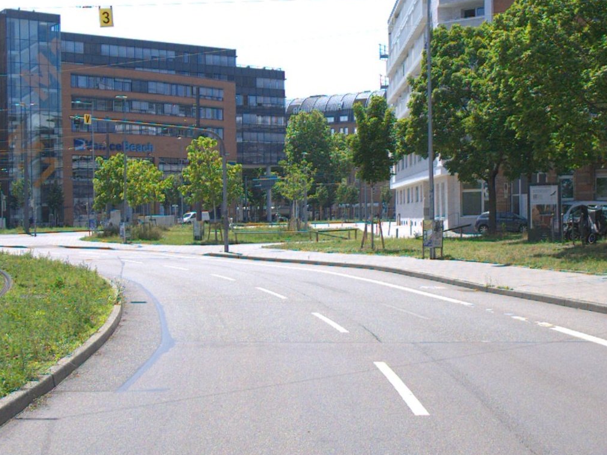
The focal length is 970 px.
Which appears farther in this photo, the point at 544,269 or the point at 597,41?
the point at 597,41

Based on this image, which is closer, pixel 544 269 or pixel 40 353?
pixel 40 353

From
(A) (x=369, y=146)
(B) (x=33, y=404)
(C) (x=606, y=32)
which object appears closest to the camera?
(B) (x=33, y=404)

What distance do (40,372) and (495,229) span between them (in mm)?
45725

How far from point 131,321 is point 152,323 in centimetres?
47

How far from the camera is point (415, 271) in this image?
27.5 m

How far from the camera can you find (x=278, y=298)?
64.4 ft

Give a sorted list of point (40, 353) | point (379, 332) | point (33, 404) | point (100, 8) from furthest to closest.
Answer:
point (100, 8), point (379, 332), point (40, 353), point (33, 404)

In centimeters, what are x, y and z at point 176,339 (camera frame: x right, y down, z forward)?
(-164, 138, 1262)

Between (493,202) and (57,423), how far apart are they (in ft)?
198

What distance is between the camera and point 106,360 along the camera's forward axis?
1064 centimetres

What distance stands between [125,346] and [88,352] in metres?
1.01

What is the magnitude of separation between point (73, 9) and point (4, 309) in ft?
28.3

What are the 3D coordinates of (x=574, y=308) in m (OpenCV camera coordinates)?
(4.91, 1.41, 17.66)

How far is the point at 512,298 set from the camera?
20409 mm

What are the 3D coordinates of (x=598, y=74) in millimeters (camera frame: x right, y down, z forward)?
(8383, -4145, 27579)

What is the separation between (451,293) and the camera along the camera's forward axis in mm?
21596

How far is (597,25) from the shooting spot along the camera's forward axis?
30024 millimetres

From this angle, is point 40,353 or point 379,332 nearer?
point 40,353

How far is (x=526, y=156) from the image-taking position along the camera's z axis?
43.0 m

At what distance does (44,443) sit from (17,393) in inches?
54.4

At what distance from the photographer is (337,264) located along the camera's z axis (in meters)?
33.3

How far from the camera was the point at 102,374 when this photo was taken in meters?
9.58
